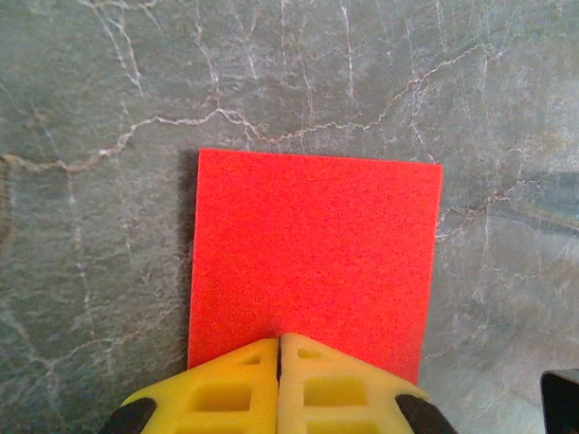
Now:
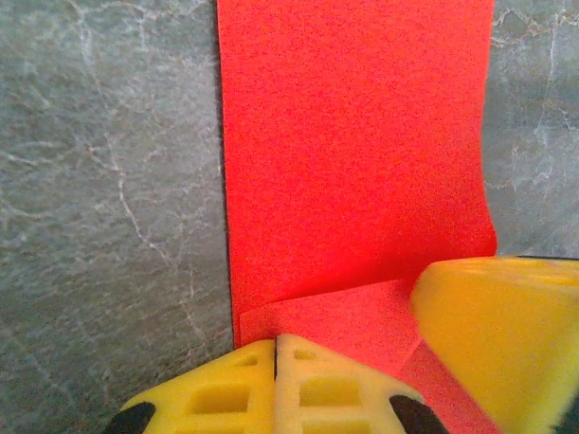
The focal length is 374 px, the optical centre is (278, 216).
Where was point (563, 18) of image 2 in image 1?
[495, 198]
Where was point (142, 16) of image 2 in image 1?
[108, 345]
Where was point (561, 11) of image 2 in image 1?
[493, 194]
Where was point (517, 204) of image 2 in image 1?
[458, 360]
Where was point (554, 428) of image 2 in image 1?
out of view
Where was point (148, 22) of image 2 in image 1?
[113, 348]
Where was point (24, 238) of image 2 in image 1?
out of view
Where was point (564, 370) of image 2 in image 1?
out of view
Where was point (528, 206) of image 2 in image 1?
[467, 358]
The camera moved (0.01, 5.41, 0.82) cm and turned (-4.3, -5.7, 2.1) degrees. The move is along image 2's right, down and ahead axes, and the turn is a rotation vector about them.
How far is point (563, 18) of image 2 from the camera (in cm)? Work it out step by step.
Match in image 1: (495, 198)
Lens distortion: small
With the camera's turn undone = (495, 198) rotated by (4.3, 5.7, -2.1) degrees = (548, 158)
Parallax in y = 158 - 18 = 140 px
Pixels from centre = 158 - 216 = -58 px
Depth = (focal length * move down - pixels from centre * move ahead) / parallax = (374 * 5.41 - (-58) * 0.82) / 140 = (2023.34 - (-47.56)) / 140 = 2070.9 / 140 = 14.8 cm
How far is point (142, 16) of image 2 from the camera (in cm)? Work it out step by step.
Match in image 1: (108, 345)
Lens distortion: small
With the camera's turn undone = (108, 345) rotated by (4.3, 5.7, -2.1) degrees = (158, 315)
Parallax in y = 315 - 16 = 299 px
Pixels from centre = 315 - 216 = 99 px
Depth = (focal length * move down - pixels from centre * move ahead) / parallax = (374 * 5.41 - 99 * 0.82) / 299 = (2023.34 - 81.18) / 299 = 1942.16 / 299 = 6.5 cm
